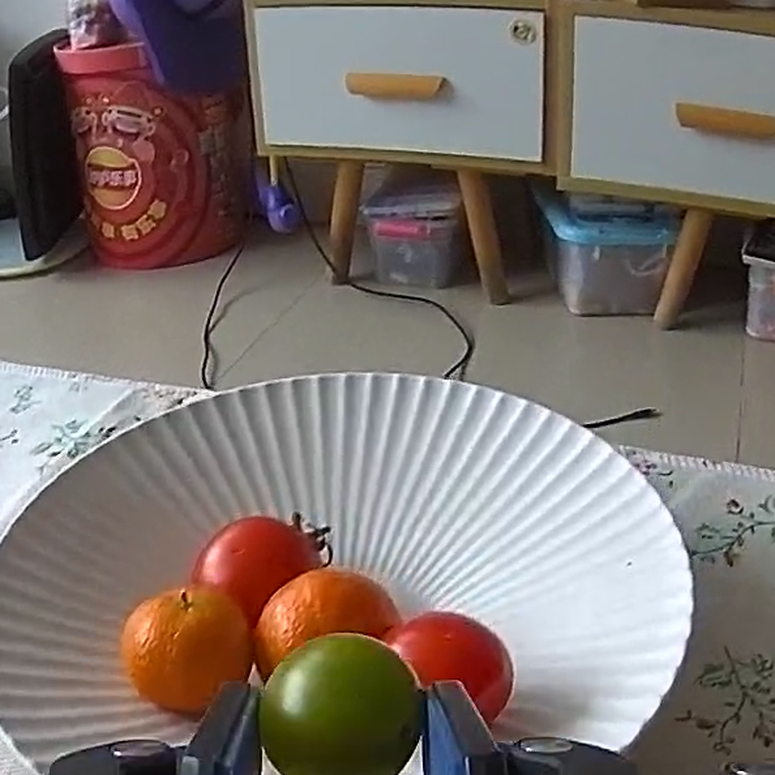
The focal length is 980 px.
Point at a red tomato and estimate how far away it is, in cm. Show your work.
Location: (445, 643)
Opposite edges: (399, 626), (511, 687)
Apparent size = √((511 − 399)² + (687 − 626)²) = 128 px
Real size ≈ 3.2 cm
Distance from the camera = focal length × real size / apparent size = 980 × 3.2 / 128 = 24.5 cm
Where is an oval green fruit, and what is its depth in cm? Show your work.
Location: (343, 697)
Opposite edges: (284, 659), (398, 773)
Apparent size = √((398 − 284)² + (773 − 659)²) = 161 px
Real size ≈ 2.3 cm
Distance from the camera = focal length × real size / apparent size = 980 × 2.3 / 161 = 14.0 cm
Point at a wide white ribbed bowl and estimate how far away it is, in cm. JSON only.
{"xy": [466, 496], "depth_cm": 32.7}
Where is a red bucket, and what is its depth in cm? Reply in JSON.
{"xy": [162, 161], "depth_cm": 130.7}
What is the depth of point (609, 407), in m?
1.025
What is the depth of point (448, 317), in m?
1.207
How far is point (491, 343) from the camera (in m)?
1.152
